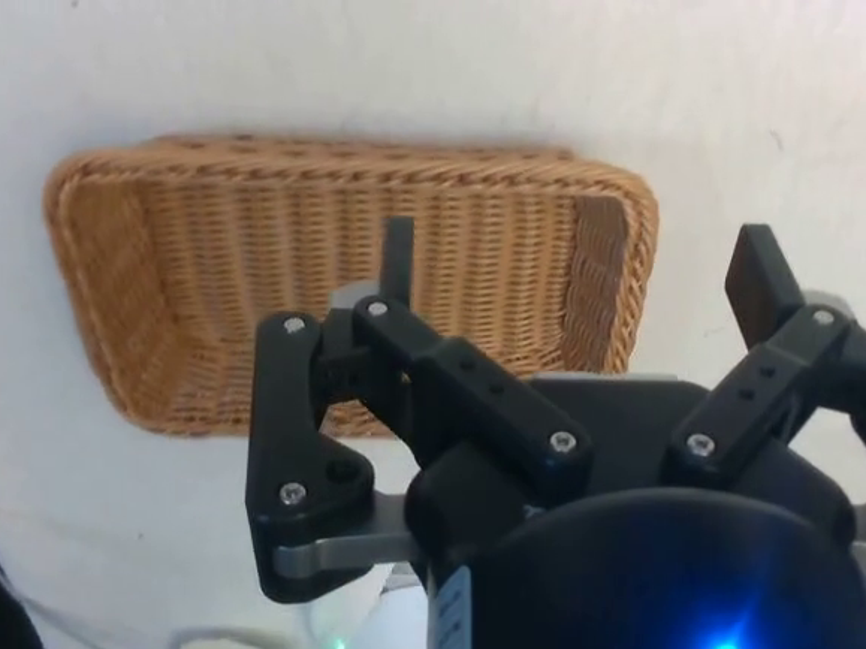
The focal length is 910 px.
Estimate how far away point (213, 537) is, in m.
0.70
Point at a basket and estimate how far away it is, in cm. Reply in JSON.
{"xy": [154, 299], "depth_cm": 52.3}
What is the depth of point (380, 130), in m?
0.48
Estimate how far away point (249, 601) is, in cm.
75.2
